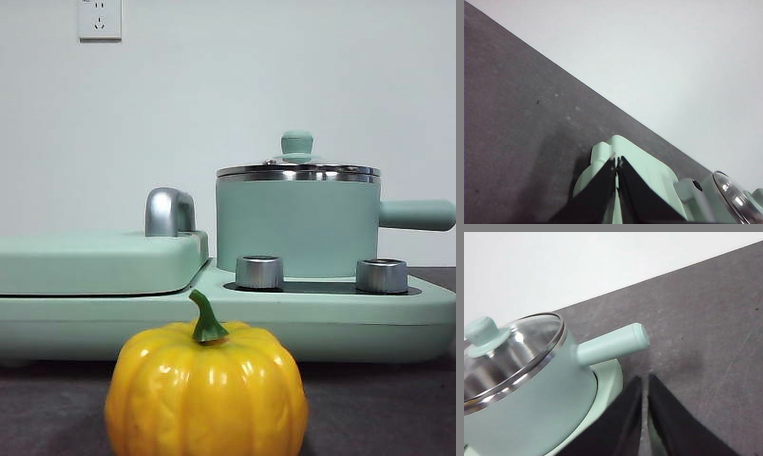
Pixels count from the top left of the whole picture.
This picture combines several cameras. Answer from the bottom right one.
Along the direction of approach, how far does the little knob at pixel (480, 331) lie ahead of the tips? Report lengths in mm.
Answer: Close to 165 mm.
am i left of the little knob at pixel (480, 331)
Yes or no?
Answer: no
